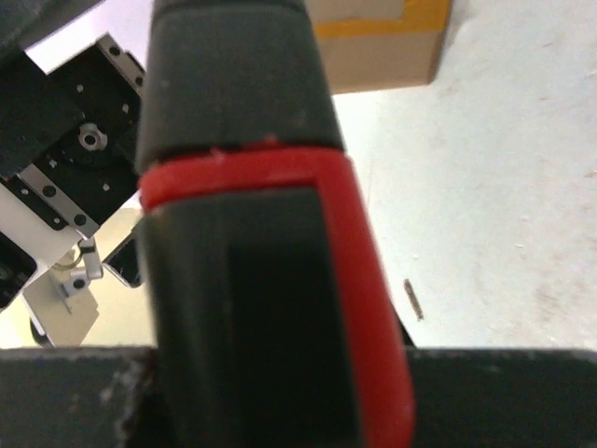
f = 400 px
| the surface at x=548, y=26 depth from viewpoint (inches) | 6 |
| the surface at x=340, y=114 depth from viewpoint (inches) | 13 |
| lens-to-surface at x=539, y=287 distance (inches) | 7 |
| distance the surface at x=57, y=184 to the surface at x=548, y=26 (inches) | 9 |
